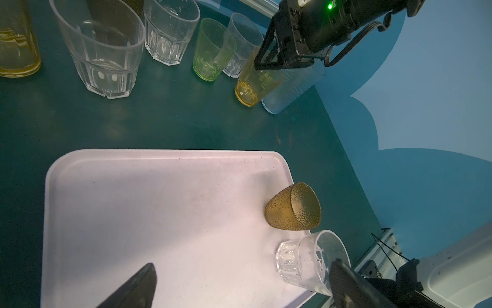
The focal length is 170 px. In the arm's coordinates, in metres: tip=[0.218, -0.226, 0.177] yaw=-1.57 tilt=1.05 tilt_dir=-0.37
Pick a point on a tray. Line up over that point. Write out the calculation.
Tray: pixel (166, 208)
Where the gripper would land: (171, 267)
Offset right in the image ≈ -0.018 m
Offset up in the image ≈ 0.067 m
Image right, in the arm's axes = (cos(yaw), sin(yaw)) = (cos(-1.57), sin(-1.57)) = (0.001, -1.000)
Image up, in the arm's axes = (-sin(yaw), cos(yaw)) = (1.000, 0.001)
Move = offset right × image right + offset up × image up = -0.018 × (0.001, -1.000) + 0.067 × (1.000, 0.001) = (0.067, 0.018) m
Goal = tip + move = (0.218, -0.226) + (0.067, 0.018) = (0.285, -0.208) m
Distance to move = √(0.067² + 0.018²) = 0.069 m
Already lined up (within 0.02 m)? 0.069 ≥ 0.02, so no
